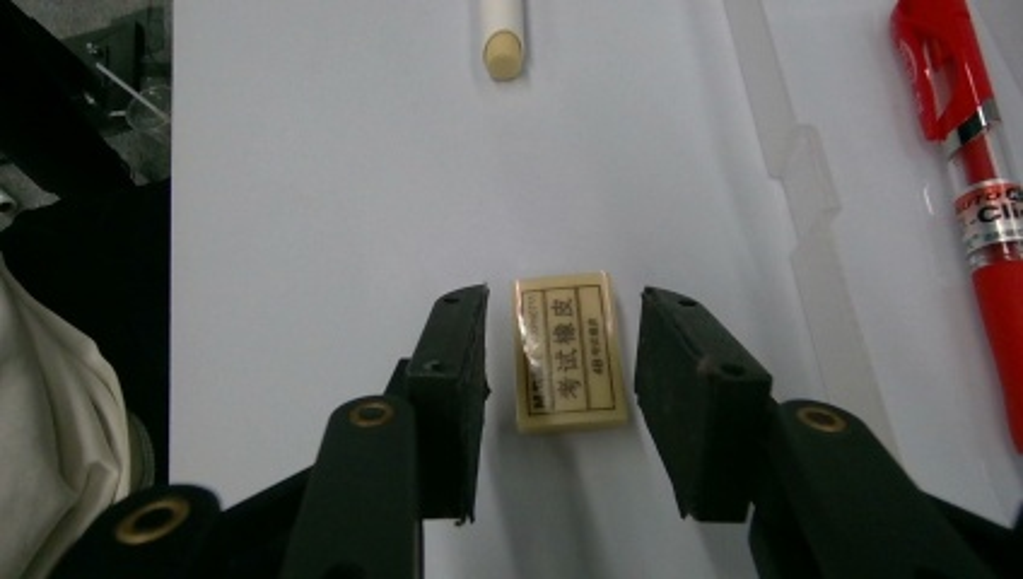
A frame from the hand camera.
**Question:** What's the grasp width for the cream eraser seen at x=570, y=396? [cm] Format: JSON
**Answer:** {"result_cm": 2}

